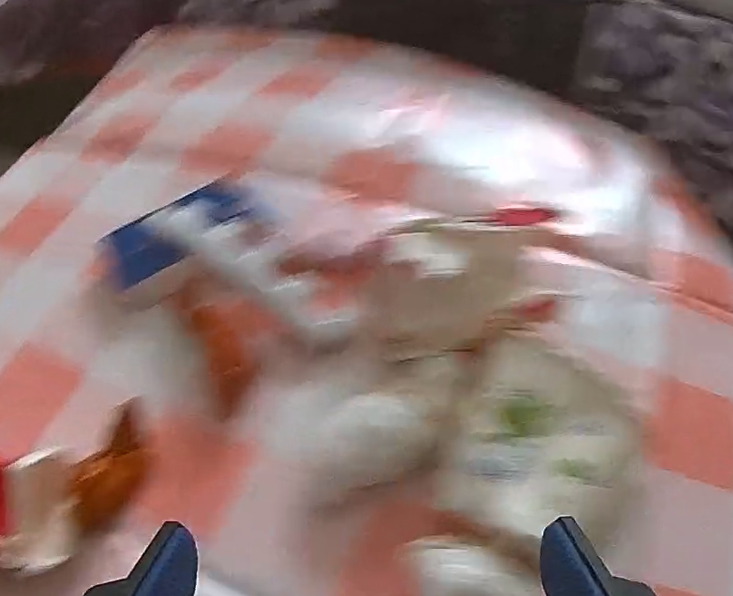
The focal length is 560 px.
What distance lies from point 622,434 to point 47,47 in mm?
899

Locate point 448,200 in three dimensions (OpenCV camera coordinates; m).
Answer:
(0.052, -0.064, 0.356)

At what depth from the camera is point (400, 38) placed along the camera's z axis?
1.735 ft

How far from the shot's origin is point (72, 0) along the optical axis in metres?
0.659

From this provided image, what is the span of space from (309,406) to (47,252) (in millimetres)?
229

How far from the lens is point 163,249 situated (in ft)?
1.019

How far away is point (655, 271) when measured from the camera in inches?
12.53

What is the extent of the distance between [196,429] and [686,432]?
0.242m

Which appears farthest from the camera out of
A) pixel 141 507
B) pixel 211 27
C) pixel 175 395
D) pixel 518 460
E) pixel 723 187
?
pixel 211 27

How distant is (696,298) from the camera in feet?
0.996

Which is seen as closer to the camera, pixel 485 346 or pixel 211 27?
pixel 485 346

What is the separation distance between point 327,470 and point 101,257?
0.716 feet

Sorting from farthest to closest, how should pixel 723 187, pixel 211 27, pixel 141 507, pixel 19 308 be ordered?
pixel 211 27 > pixel 723 187 > pixel 19 308 > pixel 141 507

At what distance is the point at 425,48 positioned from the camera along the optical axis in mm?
523

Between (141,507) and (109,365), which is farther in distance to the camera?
(109,365)

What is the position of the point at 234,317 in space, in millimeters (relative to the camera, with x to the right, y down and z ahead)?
(-68, 9, 284)

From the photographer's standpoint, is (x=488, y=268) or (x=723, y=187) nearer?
(x=488, y=268)

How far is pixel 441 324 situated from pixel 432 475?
0.068 m

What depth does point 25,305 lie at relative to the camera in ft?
1.018

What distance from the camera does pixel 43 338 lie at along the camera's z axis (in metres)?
0.291

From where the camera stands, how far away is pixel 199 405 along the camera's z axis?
26.0cm

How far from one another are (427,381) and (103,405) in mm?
164

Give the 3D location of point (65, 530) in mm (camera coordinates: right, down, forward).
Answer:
(-131, 95, 201)
